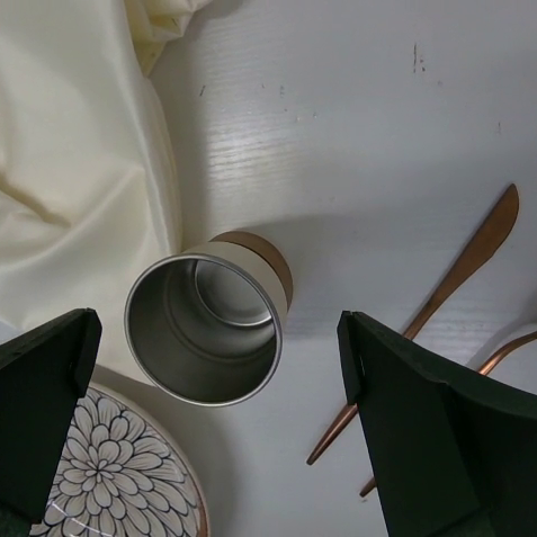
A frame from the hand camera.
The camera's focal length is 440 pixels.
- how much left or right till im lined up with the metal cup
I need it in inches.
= 0.5 to the left
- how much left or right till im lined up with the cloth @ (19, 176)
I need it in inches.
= 5.5 to the left
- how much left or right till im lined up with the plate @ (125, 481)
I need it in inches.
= 3.1 to the left
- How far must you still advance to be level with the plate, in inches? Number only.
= 0.4
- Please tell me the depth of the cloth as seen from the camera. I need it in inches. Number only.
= 11.6
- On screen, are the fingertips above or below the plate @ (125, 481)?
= above
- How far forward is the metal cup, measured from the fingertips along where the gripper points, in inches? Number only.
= 3.1
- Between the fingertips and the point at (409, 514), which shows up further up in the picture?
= the fingertips
